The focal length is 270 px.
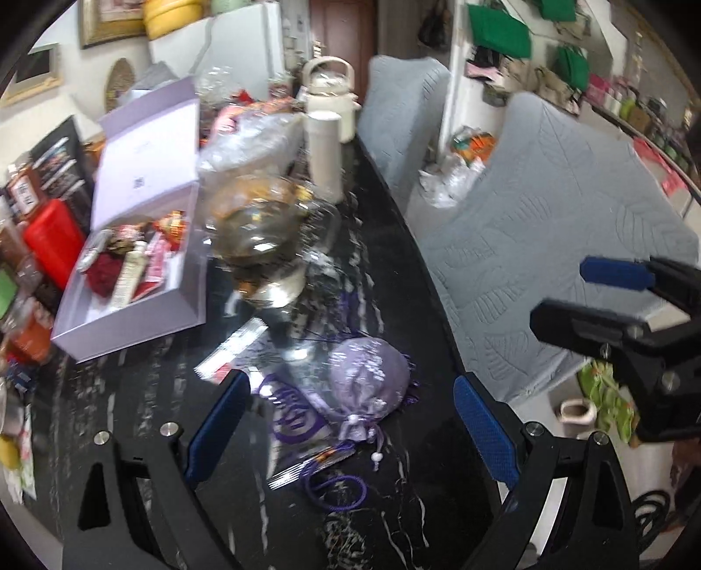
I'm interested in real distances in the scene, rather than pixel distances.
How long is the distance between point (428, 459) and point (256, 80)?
1.150 meters

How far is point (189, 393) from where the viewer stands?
8.16 inches

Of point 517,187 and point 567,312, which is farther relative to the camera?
point 517,187

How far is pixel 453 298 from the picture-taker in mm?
499

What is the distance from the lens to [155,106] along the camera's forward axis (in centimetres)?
31.6

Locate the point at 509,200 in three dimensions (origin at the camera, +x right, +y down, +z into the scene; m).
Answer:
(0.281, -0.170, 0.390)

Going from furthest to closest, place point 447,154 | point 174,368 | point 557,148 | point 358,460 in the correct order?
point 447,154, point 557,148, point 174,368, point 358,460

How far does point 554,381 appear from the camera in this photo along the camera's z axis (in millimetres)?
300

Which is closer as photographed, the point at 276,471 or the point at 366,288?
the point at 276,471

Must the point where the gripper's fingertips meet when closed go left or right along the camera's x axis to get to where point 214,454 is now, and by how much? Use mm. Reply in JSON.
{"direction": "left", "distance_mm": 47}

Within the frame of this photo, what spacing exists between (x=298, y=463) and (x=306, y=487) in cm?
2.8

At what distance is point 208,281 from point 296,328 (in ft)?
0.427

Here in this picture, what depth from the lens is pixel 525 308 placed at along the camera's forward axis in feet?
1.153

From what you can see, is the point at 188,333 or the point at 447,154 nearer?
the point at 188,333

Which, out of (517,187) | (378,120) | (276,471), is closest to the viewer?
(276,471)

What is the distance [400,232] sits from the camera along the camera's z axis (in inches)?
13.08

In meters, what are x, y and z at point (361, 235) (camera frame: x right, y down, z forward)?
(0.015, -0.076, 0.328)

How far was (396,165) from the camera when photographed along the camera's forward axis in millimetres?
560

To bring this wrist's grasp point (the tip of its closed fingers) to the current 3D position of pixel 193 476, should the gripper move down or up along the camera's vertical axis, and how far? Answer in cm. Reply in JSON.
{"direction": "down", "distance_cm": 1.8}

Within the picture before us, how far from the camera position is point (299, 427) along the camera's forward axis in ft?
0.546

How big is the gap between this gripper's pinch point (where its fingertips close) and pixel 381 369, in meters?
0.058

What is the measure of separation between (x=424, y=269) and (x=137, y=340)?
341mm

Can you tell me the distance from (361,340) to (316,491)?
0.404ft

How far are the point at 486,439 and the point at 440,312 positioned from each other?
0.194 metres

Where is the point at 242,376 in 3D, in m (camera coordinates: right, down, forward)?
(-0.046, 0.035, 0.106)

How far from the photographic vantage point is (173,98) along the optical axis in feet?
1.058

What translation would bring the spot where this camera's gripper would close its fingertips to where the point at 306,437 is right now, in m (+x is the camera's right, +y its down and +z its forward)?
(-0.029, 0.063, 0.036)
